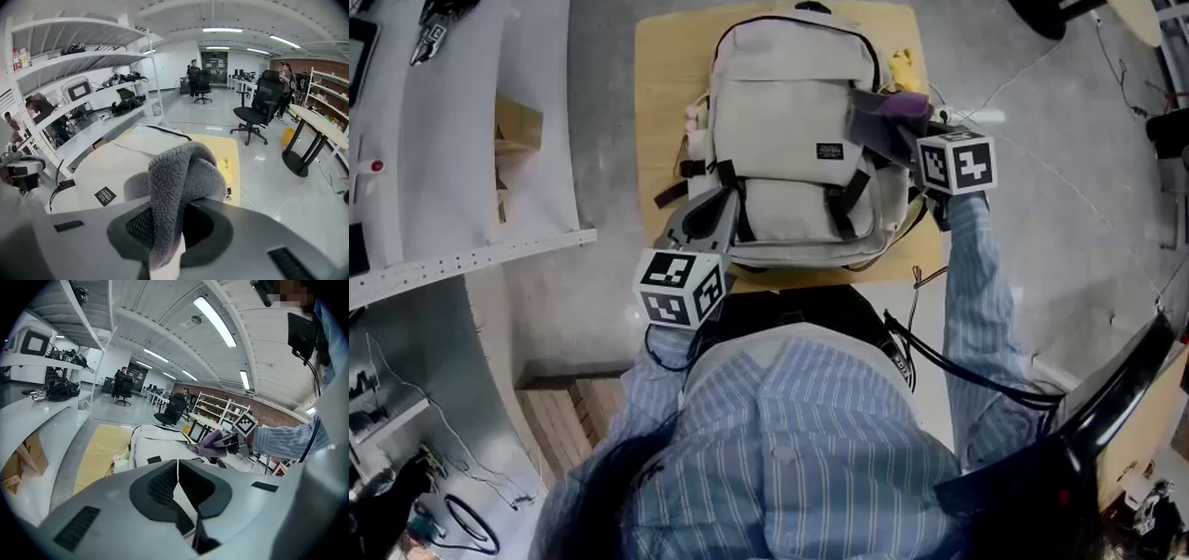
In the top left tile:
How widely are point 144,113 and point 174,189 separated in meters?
2.60

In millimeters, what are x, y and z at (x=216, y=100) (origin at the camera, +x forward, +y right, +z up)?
(3386, 1602, 1512)

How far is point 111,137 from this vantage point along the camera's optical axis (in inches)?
68.60

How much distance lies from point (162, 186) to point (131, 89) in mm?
5892

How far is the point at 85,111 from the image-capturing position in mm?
3730

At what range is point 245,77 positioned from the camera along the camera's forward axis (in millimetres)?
3159

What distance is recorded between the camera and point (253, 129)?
1.41 m

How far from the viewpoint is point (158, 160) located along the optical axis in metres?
0.07

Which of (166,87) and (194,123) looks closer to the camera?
(194,123)

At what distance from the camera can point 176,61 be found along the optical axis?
4.32 m

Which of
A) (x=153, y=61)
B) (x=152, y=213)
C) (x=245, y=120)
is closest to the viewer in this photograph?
(x=152, y=213)

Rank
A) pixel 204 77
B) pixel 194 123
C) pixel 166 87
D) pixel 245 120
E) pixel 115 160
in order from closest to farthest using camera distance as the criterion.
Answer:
1. pixel 115 160
2. pixel 245 120
3. pixel 194 123
4. pixel 204 77
5. pixel 166 87

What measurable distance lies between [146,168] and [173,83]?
5771 millimetres

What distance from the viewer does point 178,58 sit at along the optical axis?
4.20 meters

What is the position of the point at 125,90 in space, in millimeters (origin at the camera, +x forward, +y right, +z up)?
(4177, -2401, 2477)

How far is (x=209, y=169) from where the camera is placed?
0.09 m

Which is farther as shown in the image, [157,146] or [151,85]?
[151,85]

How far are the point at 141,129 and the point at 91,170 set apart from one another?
8.44 inches

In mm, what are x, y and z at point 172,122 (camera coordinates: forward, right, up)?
(2324, -38, 434)

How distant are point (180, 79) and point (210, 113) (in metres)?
3.42

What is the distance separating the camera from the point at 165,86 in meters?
5.19

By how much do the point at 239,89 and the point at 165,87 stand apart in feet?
12.88

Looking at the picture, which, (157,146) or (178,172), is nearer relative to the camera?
(178,172)
